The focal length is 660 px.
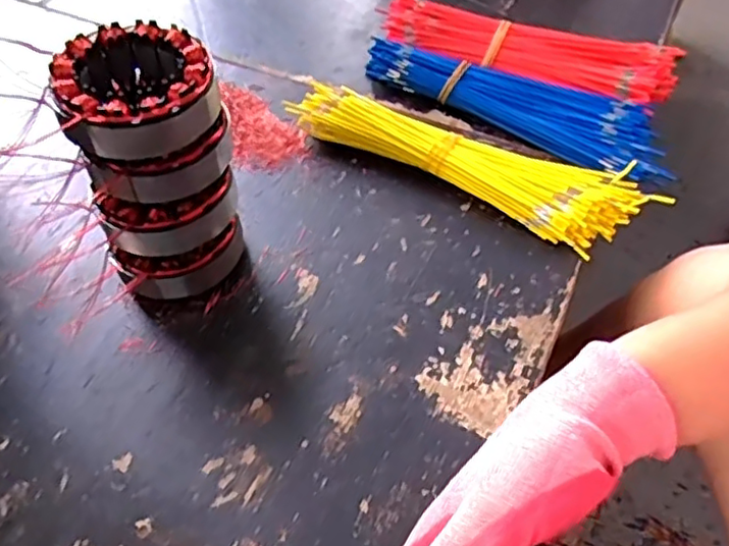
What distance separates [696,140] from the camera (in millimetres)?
1318

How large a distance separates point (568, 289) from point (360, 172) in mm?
183

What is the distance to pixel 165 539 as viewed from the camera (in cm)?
34.5

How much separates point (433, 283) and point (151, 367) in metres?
0.191

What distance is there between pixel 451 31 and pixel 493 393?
35.1 cm

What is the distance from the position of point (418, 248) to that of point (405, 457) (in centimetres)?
15.7

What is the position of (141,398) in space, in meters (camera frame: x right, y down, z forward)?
(-0.136, 0.076, 0.401)

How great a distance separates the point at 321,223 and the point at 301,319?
8.4 centimetres

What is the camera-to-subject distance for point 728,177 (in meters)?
1.264

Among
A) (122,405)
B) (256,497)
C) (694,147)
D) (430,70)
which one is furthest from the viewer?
(694,147)

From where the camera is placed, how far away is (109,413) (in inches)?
15.57

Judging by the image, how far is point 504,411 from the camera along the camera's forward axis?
384 mm

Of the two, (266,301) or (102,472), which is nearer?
(102,472)

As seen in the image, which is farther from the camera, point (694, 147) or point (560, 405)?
point (694, 147)

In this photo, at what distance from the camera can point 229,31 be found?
645 mm

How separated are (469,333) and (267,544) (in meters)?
0.174

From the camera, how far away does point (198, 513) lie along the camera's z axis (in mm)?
354

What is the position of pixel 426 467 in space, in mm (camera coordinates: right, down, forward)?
(34, 107, 364)

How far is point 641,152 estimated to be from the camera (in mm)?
506

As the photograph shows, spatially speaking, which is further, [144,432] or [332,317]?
[332,317]

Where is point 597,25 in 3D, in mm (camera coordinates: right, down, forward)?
(236, -249, 666)

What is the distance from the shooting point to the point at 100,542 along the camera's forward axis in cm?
34.6

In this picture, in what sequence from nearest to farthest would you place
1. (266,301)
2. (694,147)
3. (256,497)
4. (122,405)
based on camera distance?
(256,497), (122,405), (266,301), (694,147)
